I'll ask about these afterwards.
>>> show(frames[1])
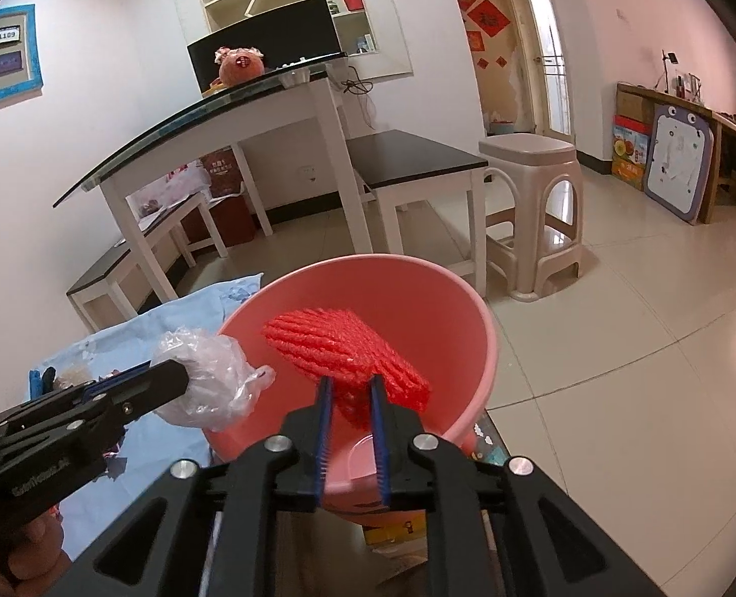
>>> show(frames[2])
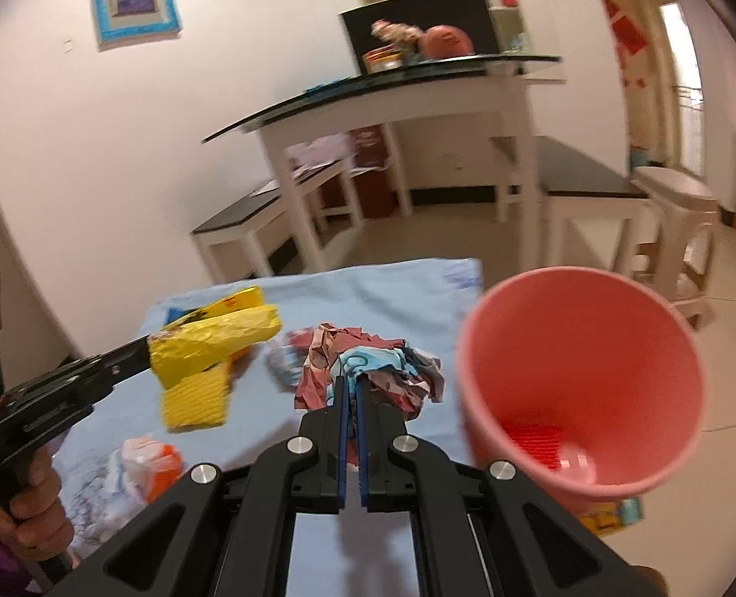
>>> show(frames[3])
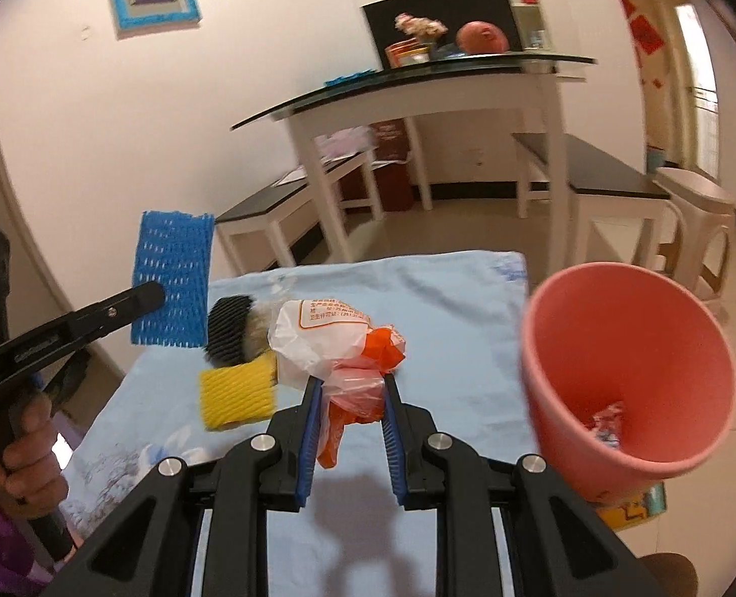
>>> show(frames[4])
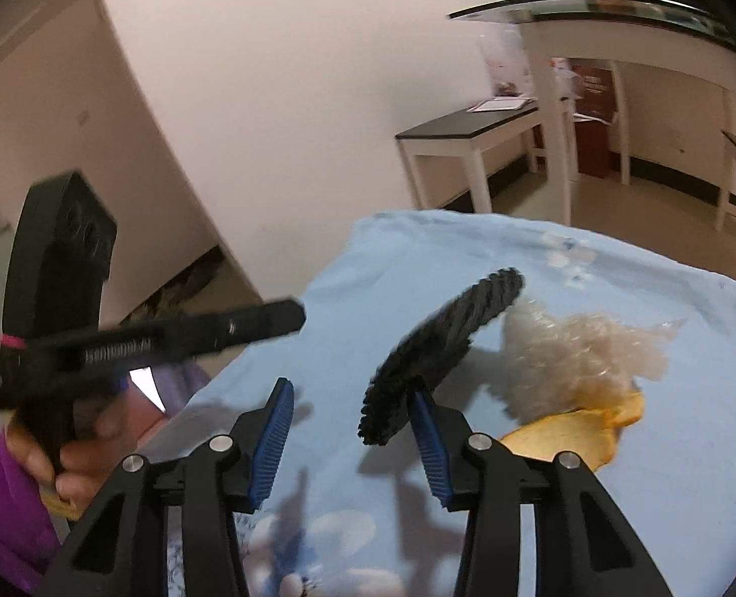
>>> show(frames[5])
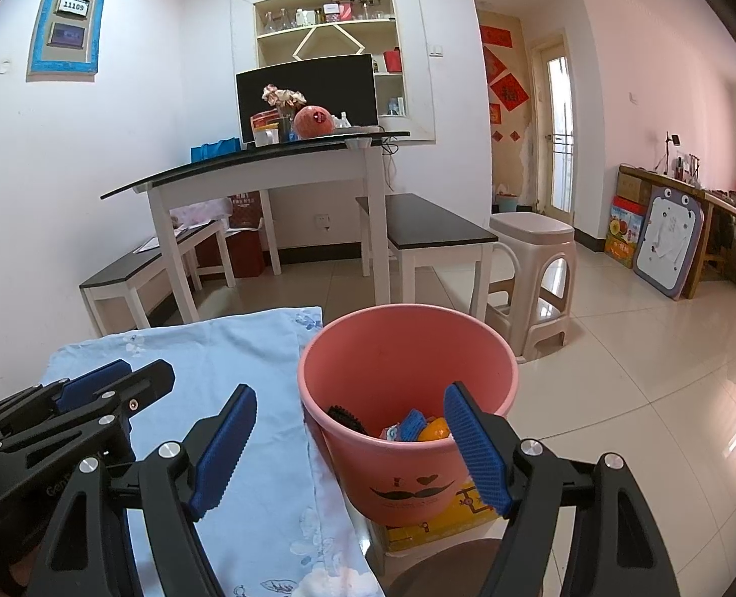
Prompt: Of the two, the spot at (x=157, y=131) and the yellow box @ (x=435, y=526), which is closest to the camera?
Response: The yellow box @ (x=435, y=526) sits closer.

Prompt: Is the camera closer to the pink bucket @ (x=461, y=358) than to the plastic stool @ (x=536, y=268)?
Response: Yes.

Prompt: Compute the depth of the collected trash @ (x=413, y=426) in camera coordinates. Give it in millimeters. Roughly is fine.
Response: Close to 393 mm.

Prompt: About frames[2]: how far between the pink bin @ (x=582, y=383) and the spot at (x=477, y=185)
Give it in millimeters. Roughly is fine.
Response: 1668 mm

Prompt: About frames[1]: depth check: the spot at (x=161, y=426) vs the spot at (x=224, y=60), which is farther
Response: The spot at (x=224, y=60) is the more distant one.

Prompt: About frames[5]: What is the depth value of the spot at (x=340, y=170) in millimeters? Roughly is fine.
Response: Roughly 682 mm.

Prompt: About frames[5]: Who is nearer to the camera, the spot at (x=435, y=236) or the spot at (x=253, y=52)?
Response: The nearer one is the spot at (x=435, y=236).

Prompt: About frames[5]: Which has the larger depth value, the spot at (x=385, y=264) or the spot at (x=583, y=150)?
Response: The spot at (x=583, y=150) is more distant.

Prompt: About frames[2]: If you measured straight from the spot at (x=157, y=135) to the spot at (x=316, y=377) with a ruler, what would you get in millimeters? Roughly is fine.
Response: Roughly 1254 mm in a straight line.

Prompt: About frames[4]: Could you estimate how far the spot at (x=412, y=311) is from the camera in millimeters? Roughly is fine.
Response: That's 236 mm.

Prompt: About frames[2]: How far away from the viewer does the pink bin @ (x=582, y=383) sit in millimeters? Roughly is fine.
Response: Around 281 mm.

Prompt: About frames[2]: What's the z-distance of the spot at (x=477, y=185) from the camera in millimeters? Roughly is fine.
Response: The camera is 1697 mm from the spot at (x=477, y=185).

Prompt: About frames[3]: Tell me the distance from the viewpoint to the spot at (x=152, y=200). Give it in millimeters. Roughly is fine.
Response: It's about 849 mm away.

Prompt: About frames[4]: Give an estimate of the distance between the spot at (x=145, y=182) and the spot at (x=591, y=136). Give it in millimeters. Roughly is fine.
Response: About 2372 mm.

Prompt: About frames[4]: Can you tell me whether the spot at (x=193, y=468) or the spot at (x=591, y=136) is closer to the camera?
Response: Closer: the spot at (x=193, y=468)

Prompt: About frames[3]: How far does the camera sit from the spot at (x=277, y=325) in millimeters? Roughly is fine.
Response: 132 mm or so.

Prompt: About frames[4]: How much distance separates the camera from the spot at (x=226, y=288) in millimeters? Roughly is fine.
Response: Around 1551 mm.

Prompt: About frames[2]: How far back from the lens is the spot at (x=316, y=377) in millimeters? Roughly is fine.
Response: Depth: 148 mm.

